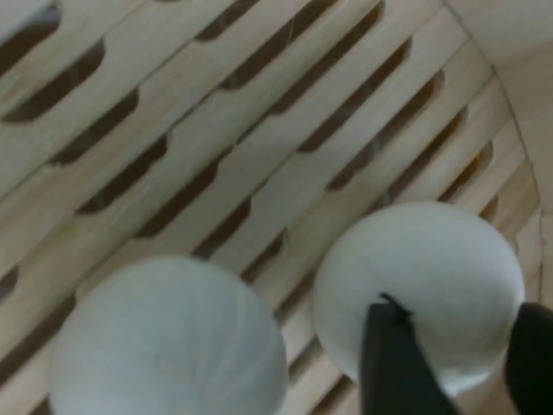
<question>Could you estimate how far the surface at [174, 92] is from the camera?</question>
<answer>0.137 metres.</answer>
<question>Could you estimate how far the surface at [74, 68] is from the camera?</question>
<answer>0.129 metres.</answer>
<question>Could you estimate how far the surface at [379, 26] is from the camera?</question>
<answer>0.159 metres.</answer>
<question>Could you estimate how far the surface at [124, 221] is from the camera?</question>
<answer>0.132 metres.</answer>
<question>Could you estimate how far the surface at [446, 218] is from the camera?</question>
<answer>0.132 metres.</answer>
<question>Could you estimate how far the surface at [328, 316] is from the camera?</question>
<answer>0.132 metres.</answer>
